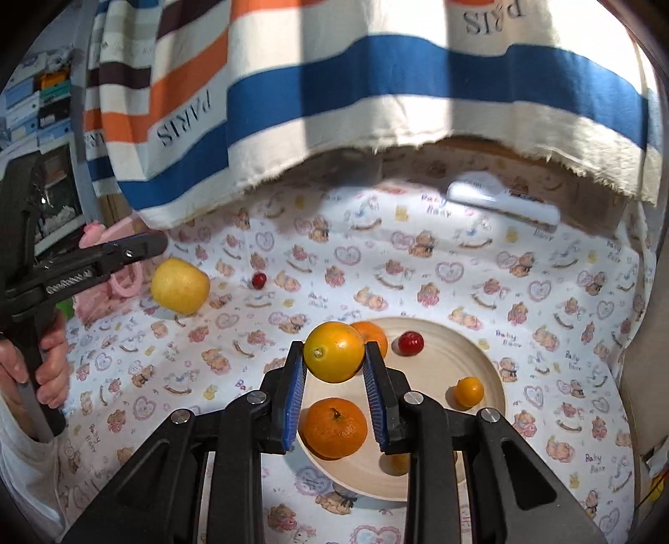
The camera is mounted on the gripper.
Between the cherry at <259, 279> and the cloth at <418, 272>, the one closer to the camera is the cloth.
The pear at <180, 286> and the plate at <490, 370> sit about 37 cm from each other.
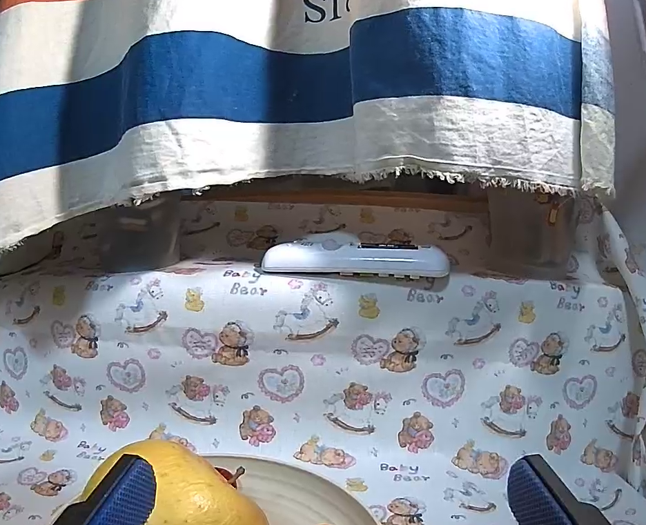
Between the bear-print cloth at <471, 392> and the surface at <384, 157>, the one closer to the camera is the surface at <384, 157>.
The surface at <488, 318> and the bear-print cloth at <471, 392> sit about 6 cm from each other.
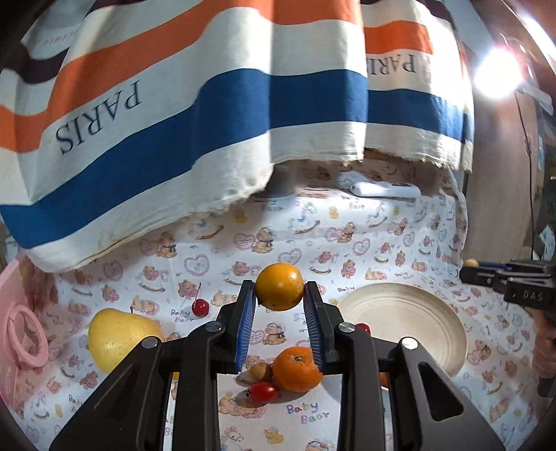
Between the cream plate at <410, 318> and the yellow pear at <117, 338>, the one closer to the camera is the yellow pear.
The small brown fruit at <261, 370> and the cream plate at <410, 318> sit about 22 cm from each other.
